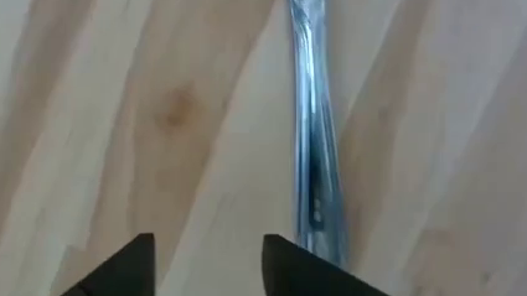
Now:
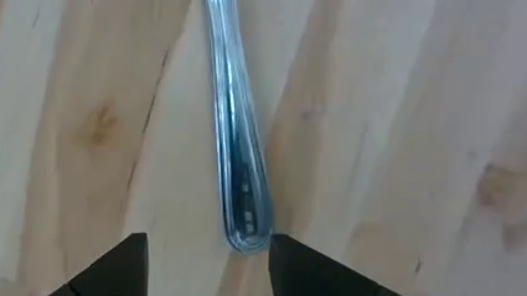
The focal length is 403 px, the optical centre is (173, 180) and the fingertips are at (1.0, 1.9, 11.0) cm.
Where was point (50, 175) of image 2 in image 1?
[126, 152]
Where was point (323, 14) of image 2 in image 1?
[410, 13]
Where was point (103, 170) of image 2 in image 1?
[177, 151]
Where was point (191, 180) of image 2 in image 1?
[264, 168]
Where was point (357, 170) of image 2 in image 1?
[431, 174]
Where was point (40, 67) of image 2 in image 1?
[125, 50]
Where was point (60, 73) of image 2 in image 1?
[144, 56]
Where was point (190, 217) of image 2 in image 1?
[260, 203]
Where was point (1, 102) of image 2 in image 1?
[86, 82]
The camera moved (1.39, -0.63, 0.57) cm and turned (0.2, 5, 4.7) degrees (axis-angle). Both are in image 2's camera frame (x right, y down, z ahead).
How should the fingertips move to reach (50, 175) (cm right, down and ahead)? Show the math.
In image 1: (126, 152)
Lens distortion: small
With the camera's turn undone = (126, 152) rotated by (-0.2, -5, -4.7) degrees = (88, 158)
Shift in x = 88 - 50 = 38 px
Pixels from centre = 88 - 173 = -85 px
Depth = (focal length × move right - pixels from centre × move ahead) / shift = (403 × 1.39 - (-85) × 0.57) / 38 = (560.17 - (-48.45)) / 38 = 608.62 / 38 = 16.0 cm
Right of the camera = (x - centre x) × depth / focal length = (50 - 173) × 16.0 / 403 = -4.9 cm
Down from the camera = (y - centre y) × depth / focal length = (175 - 180) × 16.0 / 403 = -0.2 cm
From the fingertips = (right, down, depth) - fingertips = (-4.9, -0.2, 16.0) - (1.0, 1.9, 11.0) = (-5.9, -2.1, 5.0) cm
If I closed now, would that point be between the fingertips? no
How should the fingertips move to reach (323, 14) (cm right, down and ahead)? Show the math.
In image 1: (410, 13)
Lens distortion: small, but the point shifts too little to triangulate reliably
Depth by eye ≈ 15.1 cm
Right of the camera = (x - centre x) × depth / focal length = (323 - 173) × 15.1 / 403 = 5.6 cm
Down from the camera = (y - centre y) × depth / focal length = (14 - 180) × 15.1 / 403 = -6.2 cm
From the fingertips = (right, down, depth) - fingertips = (5.6, -6.2, 15.1) - (1.0, 1.9, 11.0) = (4.6, -8.1, 4.1) cm
If I closed now, would that point be between the fingertips? no
